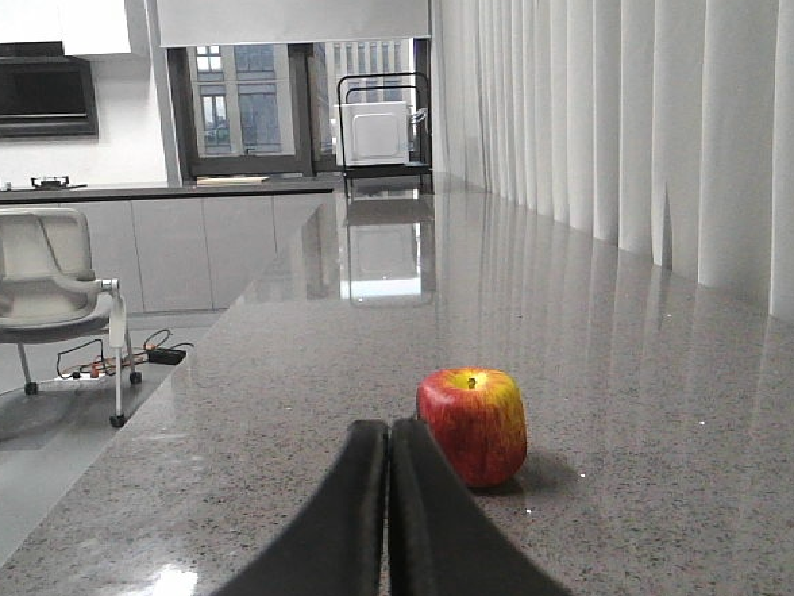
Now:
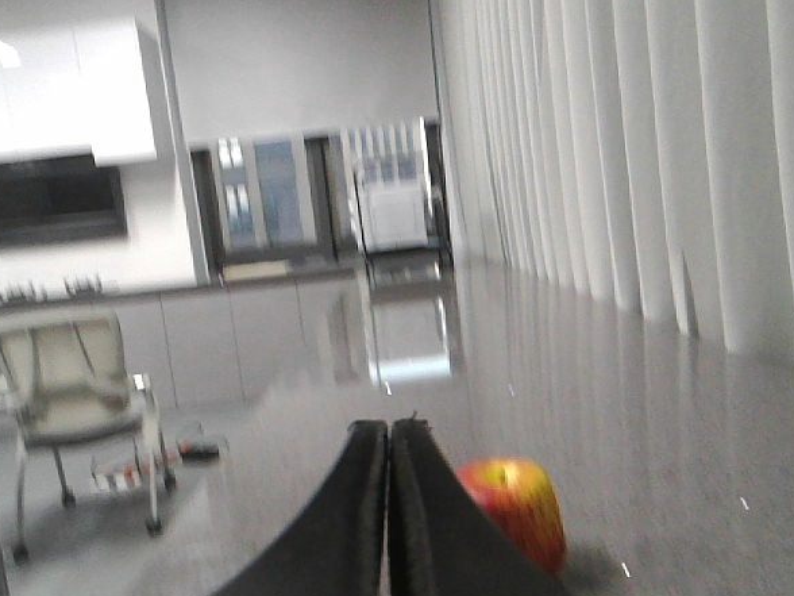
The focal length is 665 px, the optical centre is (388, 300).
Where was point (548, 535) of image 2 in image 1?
[511, 437]
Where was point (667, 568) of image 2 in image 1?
[622, 475]
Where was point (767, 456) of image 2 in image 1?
[727, 382]
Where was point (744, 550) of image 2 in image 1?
[698, 464]
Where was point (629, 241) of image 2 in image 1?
[613, 173]
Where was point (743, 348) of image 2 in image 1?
[714, 281]
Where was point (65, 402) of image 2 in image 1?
[29, 295]
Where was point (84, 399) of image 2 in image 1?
[49, 294]
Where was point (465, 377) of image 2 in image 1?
[436, 296]
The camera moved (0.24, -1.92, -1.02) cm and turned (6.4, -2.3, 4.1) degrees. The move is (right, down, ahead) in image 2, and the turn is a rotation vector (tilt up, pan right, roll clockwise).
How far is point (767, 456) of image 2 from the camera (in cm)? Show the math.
Match in image 1: (727, 382)
Lens distortion: small
With the camera's turn undone = (727, 382) rotated by (-6.4, 2.3, -4.1) degrees = (776, 435)
Shift in y = 435 − 456 = -21 px
Pixels from centre = 435 − 300 = 135 px
Depth = (focal length × move down − pixels from centre × move ahead) / shift = (665 × (-1.92) − 135 × (-1.02)) / (-21) = (-1276.8 − (-137.7)) / (-21) = -1139.1 / (-21) = 54.2 cm
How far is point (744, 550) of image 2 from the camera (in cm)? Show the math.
Match in image 1: (698, 464)
Lens distortion: small
With the camera's turn undone = (698, 464) rotated by (-6.4, 2.3, -4.1) degrees = (757, 524)
Shift in y = 524 − 550 = -26 px
Pixels from centre = 524 − 300 = 224 px
Depth = (focal length × move down − pixels from centre × move ahead) / shift = (665 × (-1.92) − 224 × (-1.02)) / (-26) = (-1276.8 − (-228.48)) / (-26) = -1048.32 / (-26) = 40.3 cm
